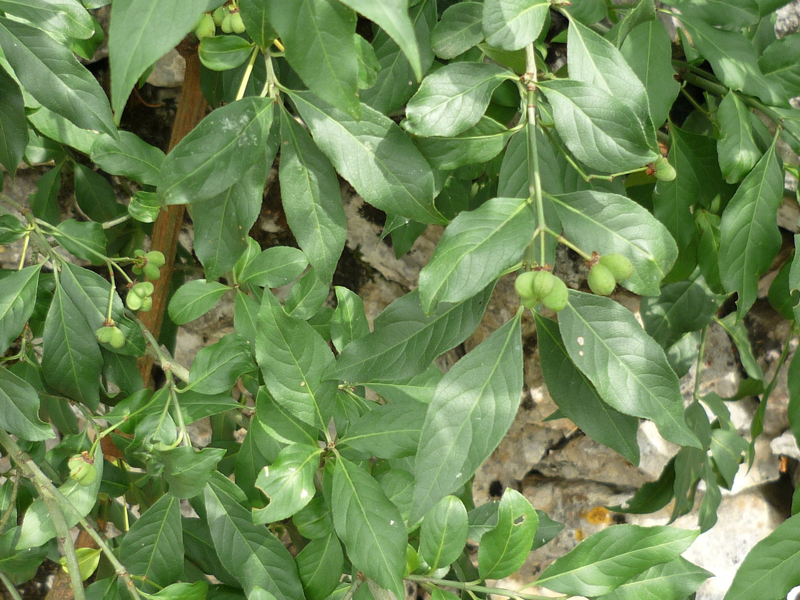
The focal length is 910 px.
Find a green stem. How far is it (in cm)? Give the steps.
Pixel: (533, 146)
Edges: (528, 44), (540, 263)
Size in pixels = sqrt((540 - 528)**2 + (263 - 44)**2) = 219 px
True size ~ 8.9 cm
Distance = focal length * true size / size in pixels = 910 * 8.9 / 219 = 37.0 cm
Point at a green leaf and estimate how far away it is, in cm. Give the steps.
Pixel: (468, 417)
Edges: (412, 522), (520, 311)
Size in pixels = sqrt((520 - 412)**2 + (522 - 311)**2) = 237 px
True size ~ 9.0 cm
Distance = focal length * true size / size in pixels = 910 * 9.0 / 237 = 34.6 cm
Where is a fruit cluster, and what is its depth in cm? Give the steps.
Pixel: (542, 290)
Edges: (514, 282), (566, 297)
Size in pixels = sqrt((566 - 514)**2 + (297 - 282)**2) = 54 px
True size ~ 2.0 cm
Distance = focal length * true size / size in pixels = 910 * 2.0 / 54 = 33.7 cm
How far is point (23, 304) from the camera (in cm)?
46.0
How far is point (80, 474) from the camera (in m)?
0.430
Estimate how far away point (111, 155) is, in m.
0.439
